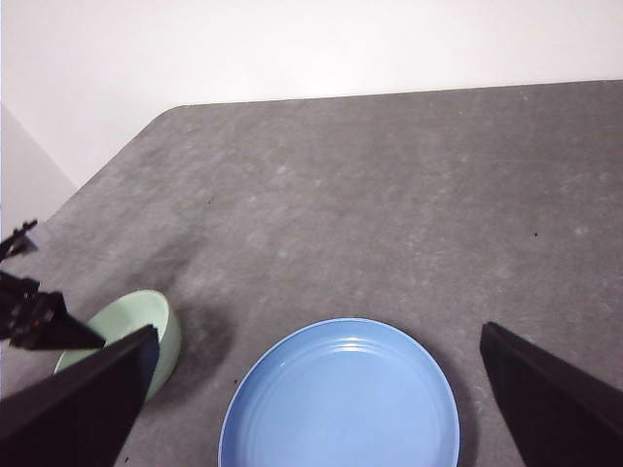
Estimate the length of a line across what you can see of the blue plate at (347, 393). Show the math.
Real size ≈ 18.9 cm
Edges: (236, 392), (451, 392)
Apparent size = 451 - 236 = 215 px
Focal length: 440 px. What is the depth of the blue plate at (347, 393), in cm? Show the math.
Depth = focal length · real size / apparent size = 440 · 18.9 / 215 = 38.7 cm
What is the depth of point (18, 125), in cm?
132.3
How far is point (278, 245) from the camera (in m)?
0.565
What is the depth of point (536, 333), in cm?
38.6
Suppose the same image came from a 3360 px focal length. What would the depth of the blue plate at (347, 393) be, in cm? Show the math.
Depth = focal length · real size / apparent size = 3360 · 18.9 / 215 = 295.4 cm
